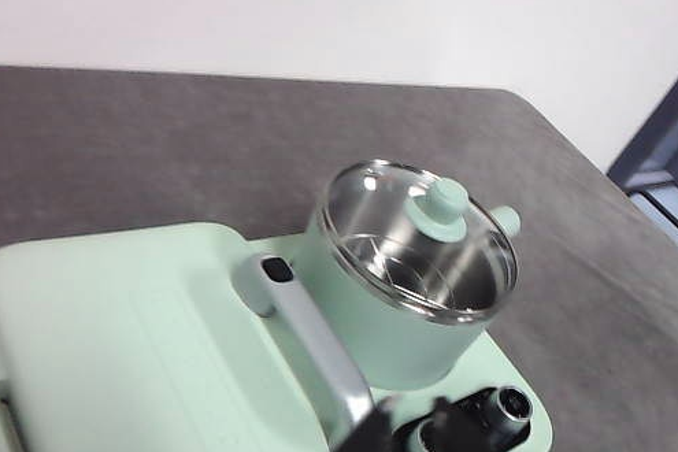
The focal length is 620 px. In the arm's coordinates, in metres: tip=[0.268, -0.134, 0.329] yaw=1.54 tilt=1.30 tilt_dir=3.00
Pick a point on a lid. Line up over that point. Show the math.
Lid: at (389, 240)
Going straight down, the gripper lands: below the picture
Offset right in the picture ≈ 0.048 m
Offset up in the picture ≈ 0.321 m
Picture right, in the arm's axes = (cos(yaw), sin(yaw)) = (cos(1.54), sin(1.54)) = (0.031, 1.000)
Picture up, in the arm's axes = (-sin(yaw), cos(yaw)) = (-1.000, 0.031)
Move = offset right · picture right + offset up · picture up = 0.048 · (0.031, 1.000) + 0.321 · (-1.000, 0.031) = (-0.320, 0.058) m
New position = tip + move = (0.268, -0.134) + (-0.320, 0.058) = (-0.052, -0.076) m
Distance to move = √((-0.320)² + 0.058²) = 0.325 m
Lined up before the move (within 0.02 m)? 0.325 ≥ 0.02, so no
